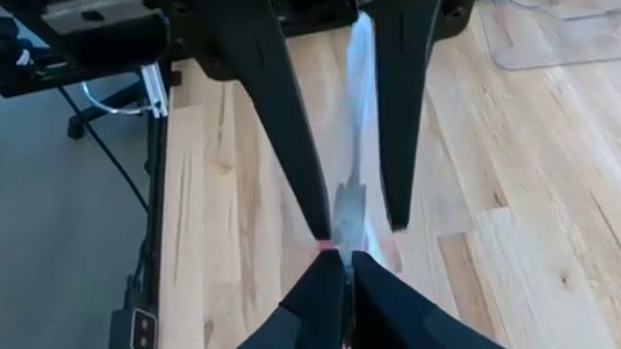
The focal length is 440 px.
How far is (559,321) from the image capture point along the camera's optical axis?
419 millimetres

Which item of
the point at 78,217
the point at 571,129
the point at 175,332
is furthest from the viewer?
the point at 78,217

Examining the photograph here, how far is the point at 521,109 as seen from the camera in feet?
1.82

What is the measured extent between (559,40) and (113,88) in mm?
1618

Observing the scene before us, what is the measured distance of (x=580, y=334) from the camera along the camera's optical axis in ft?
1.35

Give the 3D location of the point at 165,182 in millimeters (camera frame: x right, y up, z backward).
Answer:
(-191, -11, -575)

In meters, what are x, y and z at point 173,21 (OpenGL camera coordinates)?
(-0.037, 0.041, -0.120)

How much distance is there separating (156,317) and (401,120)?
17.73 inches

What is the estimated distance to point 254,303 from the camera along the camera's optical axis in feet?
1.55

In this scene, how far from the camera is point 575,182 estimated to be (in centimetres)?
49.3

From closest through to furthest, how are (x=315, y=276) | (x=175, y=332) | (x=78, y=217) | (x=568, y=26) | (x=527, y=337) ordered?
(x=315, y=276), (x=527, y=337), (x=175, y=332), (x=568, y=26), (x=78, y=217)

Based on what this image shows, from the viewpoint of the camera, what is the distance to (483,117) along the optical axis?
55.7 centimetres

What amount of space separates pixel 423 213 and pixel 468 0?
0.39 meters

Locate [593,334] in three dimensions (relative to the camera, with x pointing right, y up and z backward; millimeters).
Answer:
(267, -152, -410)

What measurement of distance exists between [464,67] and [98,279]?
1248mm

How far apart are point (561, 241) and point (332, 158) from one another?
271 mm

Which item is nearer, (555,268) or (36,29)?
(36,29)

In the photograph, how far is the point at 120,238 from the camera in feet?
4.67

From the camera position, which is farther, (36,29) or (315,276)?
(36,29)

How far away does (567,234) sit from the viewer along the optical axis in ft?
1.52

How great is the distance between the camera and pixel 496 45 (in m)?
0.62

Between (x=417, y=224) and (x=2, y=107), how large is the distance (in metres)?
2.02
